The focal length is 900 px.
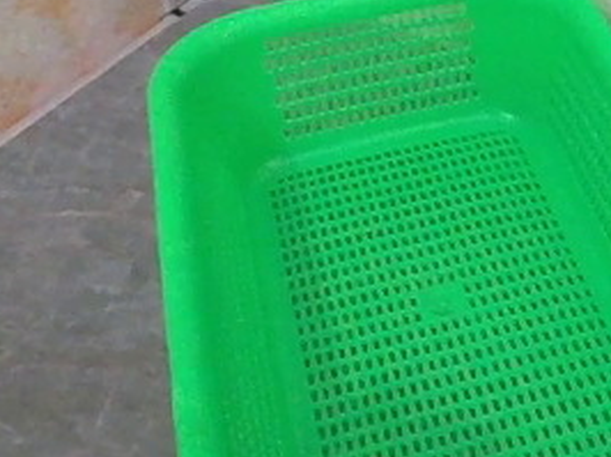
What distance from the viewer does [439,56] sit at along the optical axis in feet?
1.96

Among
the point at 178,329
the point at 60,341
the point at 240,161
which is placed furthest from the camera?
the point at 240,161

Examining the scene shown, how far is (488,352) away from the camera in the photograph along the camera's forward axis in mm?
487

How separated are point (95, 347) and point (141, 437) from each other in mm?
73

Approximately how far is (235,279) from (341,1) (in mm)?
193

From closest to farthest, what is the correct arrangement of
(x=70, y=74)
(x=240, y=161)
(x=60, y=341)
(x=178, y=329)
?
1. (x=178, y=329)
2. (x=60, y=341)
3. (x=240, y=161)
4. (x=70, y=74)

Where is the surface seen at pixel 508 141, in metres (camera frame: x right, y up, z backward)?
(0.136, 0.059, -0.597)

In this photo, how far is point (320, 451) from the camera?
0.46m

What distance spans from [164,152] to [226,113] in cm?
9.0

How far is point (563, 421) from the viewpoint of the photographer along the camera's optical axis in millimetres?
444

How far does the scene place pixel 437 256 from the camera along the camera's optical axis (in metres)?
0.54

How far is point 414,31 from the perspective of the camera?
58.4 centimetres

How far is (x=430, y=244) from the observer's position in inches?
21.49

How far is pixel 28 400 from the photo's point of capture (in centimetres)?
53.0

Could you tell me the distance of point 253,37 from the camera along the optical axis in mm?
575

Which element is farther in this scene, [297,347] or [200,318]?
[297,347]

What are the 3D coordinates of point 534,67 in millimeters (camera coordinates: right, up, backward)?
(147, 104, -577)

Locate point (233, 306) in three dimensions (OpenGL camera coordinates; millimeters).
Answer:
(-36, -41, -475)

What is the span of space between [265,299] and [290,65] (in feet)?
0.51

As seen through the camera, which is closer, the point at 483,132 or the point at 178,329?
the point at 178,329

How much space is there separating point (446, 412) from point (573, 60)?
9.03 inches

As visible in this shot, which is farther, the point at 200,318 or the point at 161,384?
the point at 161,384

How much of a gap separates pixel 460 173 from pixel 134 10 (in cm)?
37.9
